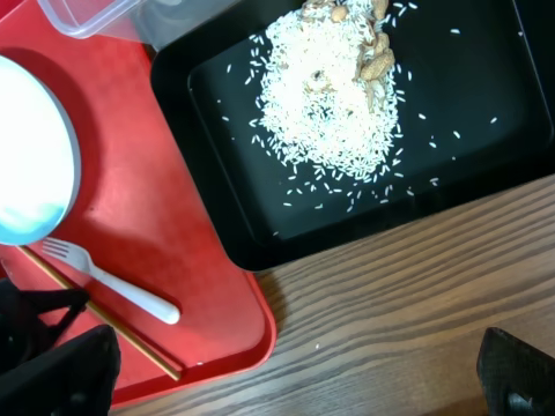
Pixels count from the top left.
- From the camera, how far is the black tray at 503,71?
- 10.3 inches.
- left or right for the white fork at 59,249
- I'd say left.
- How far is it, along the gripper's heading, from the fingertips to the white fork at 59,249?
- Around 10.2 inches to go.
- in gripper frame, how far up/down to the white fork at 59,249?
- The TCP, moving up or down in the gripper's own frame to center on the white fork at 59,249, needs to go 5.1 inches down.
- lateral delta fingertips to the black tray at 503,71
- 5.7 inches to the right to line up with the black tray at 503,71.
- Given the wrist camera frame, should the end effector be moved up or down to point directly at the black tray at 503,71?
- Go up.
